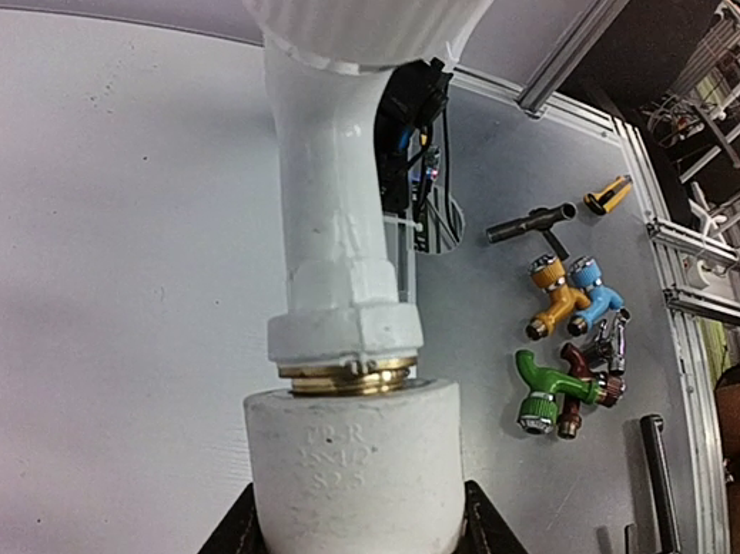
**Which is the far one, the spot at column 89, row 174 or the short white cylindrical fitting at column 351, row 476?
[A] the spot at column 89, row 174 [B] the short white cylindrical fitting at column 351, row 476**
[A] the spot at column 89, row 174

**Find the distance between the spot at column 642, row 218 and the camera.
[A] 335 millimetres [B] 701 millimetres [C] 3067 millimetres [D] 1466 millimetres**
[B] 701 millimetres

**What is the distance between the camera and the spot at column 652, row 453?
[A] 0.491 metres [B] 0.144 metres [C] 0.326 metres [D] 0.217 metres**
[A] 0.491 metres

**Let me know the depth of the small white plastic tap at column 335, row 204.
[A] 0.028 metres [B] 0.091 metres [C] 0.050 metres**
[B] 0.091 metres

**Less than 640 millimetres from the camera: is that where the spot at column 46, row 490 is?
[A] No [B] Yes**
[B] Yes

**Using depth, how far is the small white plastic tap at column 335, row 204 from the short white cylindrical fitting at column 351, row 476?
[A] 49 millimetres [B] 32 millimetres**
[A] 49 millimetres

